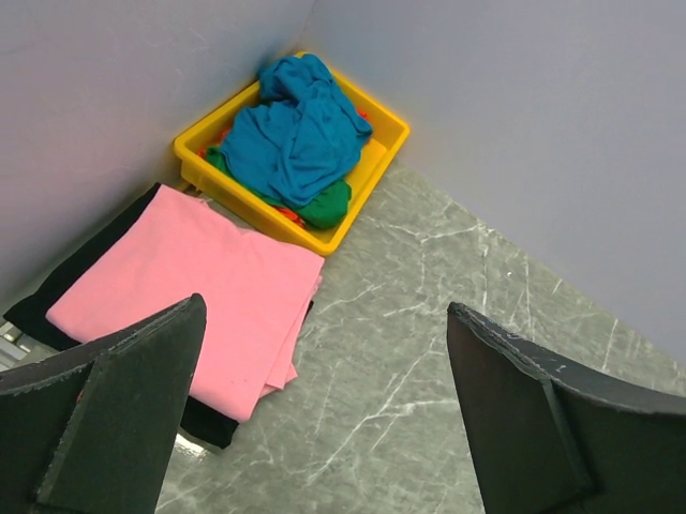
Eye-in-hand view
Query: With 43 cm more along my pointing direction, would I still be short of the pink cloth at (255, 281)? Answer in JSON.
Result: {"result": false}
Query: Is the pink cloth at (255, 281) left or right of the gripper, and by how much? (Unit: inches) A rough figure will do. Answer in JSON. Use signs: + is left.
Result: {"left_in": 4}
